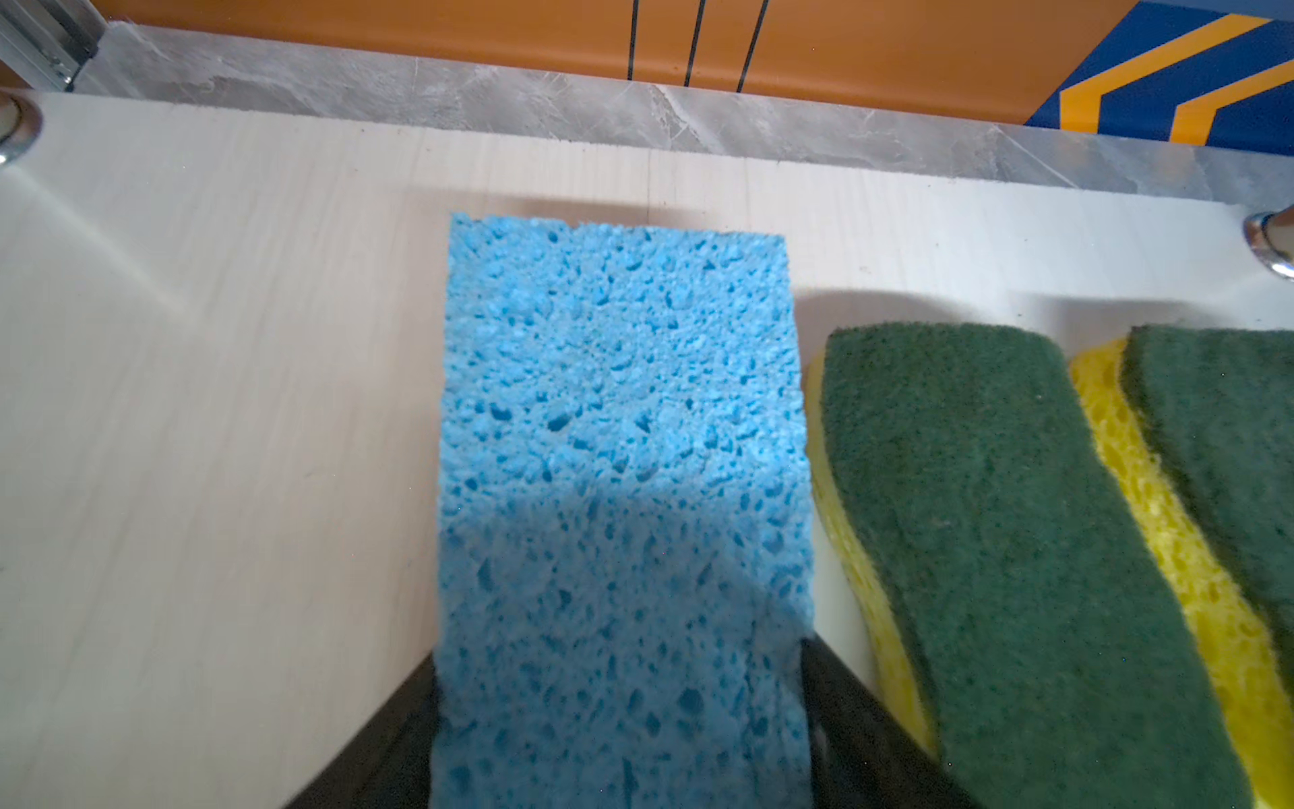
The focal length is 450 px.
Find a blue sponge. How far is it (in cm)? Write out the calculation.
Pixel: (627, 560)
Endpoints: (440, 511), (810, 513)
Apparent size = sqrt((810 - 440)^2 + (513 - 511)^2) = 370 px
True size ≈ 7.3 cm
Depth = focal length * true size / apparent size = 450 * 7.3 / 370 = 8.9 cm
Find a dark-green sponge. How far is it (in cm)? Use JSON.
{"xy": [1049, 644], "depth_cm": 9.4}
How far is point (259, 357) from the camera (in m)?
0.127
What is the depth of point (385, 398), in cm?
12.6
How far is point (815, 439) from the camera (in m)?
0.120
